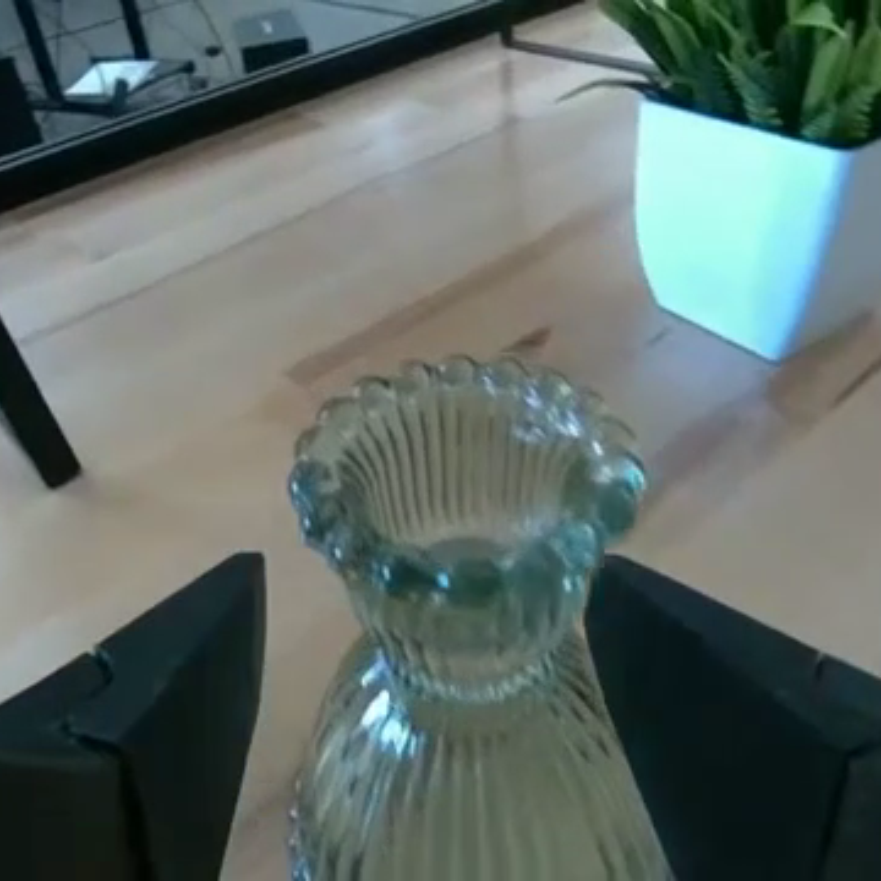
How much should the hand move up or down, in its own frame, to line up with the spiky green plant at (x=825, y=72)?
It's 7.5 cm up in the gripper's frame.
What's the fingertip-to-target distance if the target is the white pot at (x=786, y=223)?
15.7 cm, roughly.
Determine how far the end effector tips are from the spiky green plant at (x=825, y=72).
That's about 16.1 cm.
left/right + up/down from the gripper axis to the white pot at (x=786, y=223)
You'd move 10.0 cm right and 4.0 cm up.
